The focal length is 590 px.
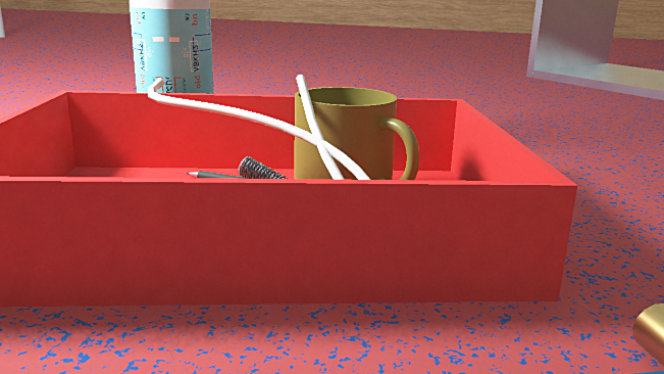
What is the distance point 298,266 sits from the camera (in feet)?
1.117

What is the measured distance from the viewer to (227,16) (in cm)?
273.0

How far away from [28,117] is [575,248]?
1.426 ft

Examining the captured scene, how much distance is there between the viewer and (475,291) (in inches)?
13.84

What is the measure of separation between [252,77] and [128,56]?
39.7 centimetres

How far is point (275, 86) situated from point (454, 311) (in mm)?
775

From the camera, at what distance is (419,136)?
0.580 metres

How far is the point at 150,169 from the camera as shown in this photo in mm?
575

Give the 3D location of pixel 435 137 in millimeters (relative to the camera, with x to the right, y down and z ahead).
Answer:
(102, -49, 581)

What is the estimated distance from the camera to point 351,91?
1.733 feet

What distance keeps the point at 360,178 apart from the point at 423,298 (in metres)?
0.096

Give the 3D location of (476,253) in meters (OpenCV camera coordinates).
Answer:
(0.085, 0.039, 0.343)

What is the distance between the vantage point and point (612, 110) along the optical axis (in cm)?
93.4

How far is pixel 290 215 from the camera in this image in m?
0.330

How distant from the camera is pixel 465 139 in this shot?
0.540 m

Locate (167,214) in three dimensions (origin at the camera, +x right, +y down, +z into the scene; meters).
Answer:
(-0.090, 0.015, 0.326)
